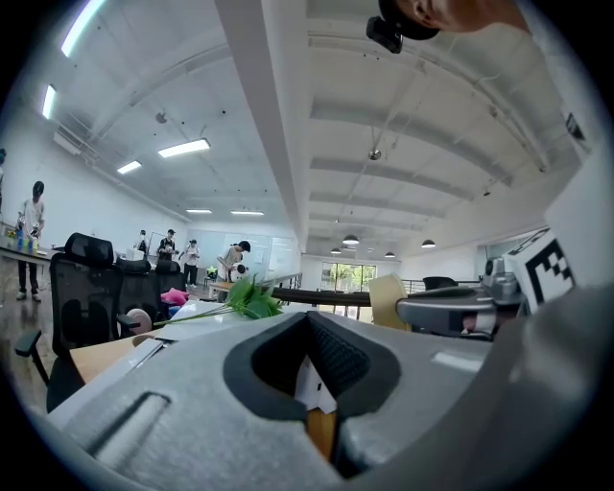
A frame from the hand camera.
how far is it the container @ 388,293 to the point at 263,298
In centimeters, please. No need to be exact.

Around 28 centimeters.

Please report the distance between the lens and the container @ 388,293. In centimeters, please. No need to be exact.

Estimated at 16 centimeters.

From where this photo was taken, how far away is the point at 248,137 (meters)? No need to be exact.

2.43 meters from the camera.

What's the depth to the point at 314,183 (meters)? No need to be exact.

The point at 314,183 sits about 3.86 meters away.

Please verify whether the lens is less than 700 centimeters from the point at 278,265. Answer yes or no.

yes

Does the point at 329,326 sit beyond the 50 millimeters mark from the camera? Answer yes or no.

yes

